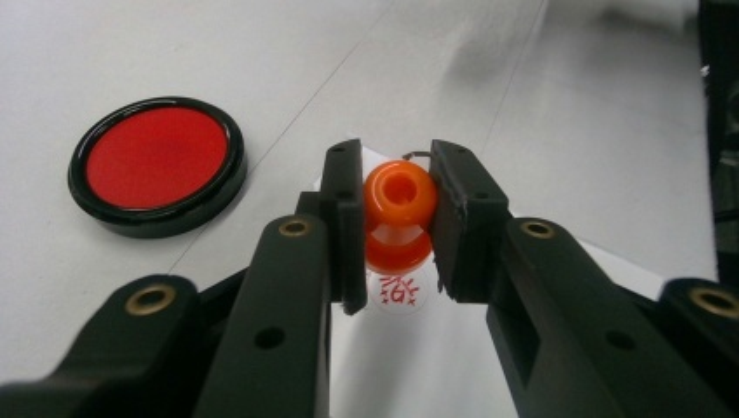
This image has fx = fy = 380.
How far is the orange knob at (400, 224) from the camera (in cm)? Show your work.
Actual span ≈ 3.1 cm
Edge pixels: (400, 161), (400, 274)
Span in pixels = 274 - 161 = 113 px
Distance from the camera = focal length * actual span / span in pixels = 380 * 3.1 / 113 = 10.4 cm
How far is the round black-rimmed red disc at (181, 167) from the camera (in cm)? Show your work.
Actual span ≈ 6.7 cm
Edge pixels: (70, 167), (244, 167)
Span in pixels = 244 - 70 = 174 px
Distance from the camera = focal length * actual span / span in pixels = 380 * 6.7 / 174 = 14.6 cm
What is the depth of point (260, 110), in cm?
19.2
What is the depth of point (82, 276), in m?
0.139
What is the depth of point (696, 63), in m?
0.243
